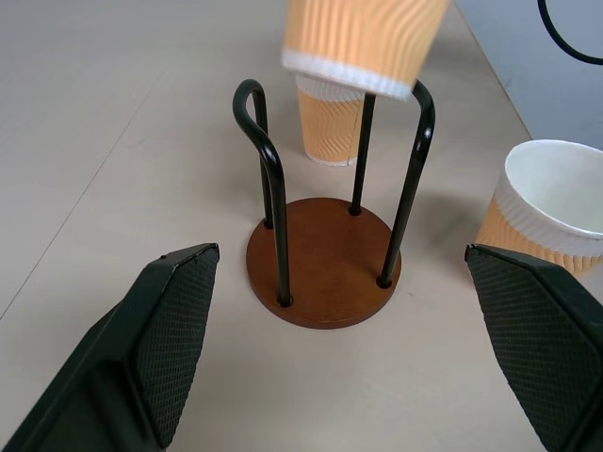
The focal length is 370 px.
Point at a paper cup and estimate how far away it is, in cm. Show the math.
Location: (361, 44)
Opposite edges: (284, 49), (429, 49)
Size in the image = 429 - 284 = 145 px
Real size ~ 5.2 cm
Depth = focal length * real size / size in the image = 370 * 5.2 / 145 = 13.3 cm
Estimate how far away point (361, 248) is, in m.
0.25
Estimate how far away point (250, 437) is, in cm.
17.9
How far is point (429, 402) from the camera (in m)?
0.20
